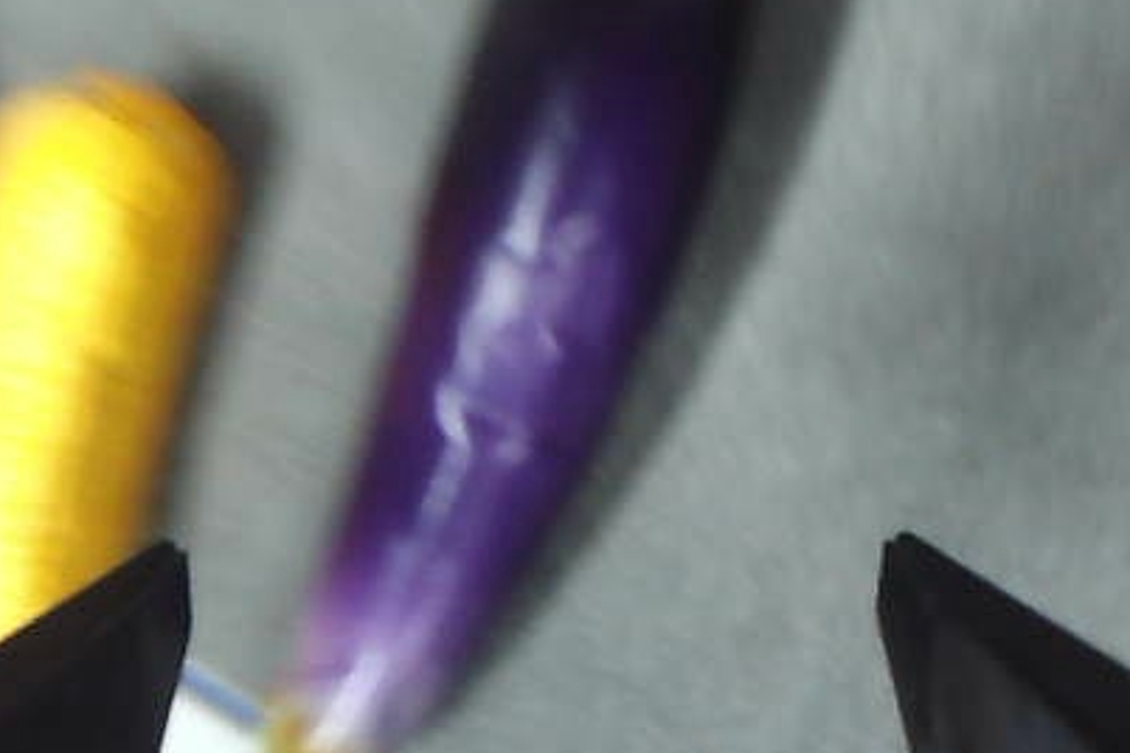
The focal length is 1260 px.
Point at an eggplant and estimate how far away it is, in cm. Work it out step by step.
Pixel: (541, 310)
Endpoints: (402, 306), (627, 378)
Size in the image = √((627 - 402)² + (378 - 306)²) = 236 px
Physical size ≈ 4.1 cm
Distance = focal length × physical size / size in the image = 1260 × 4.1 / 236 = 21.9 cm
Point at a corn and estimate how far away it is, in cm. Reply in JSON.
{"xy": [66, 346], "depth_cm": 23.9}
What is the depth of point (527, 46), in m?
0.212
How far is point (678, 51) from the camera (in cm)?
20.7
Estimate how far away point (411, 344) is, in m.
0.218
